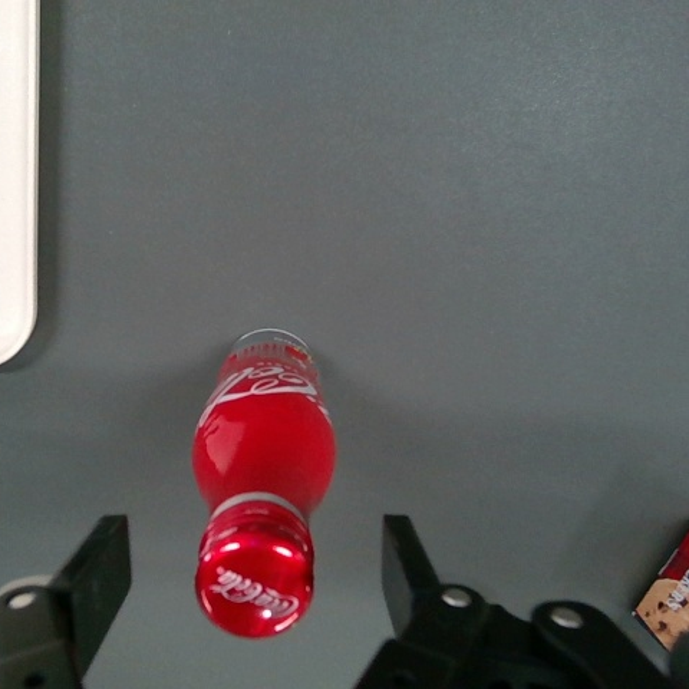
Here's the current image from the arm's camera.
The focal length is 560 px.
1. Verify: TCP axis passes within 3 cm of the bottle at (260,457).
yes
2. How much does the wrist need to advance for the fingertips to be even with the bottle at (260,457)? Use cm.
1.3 cm
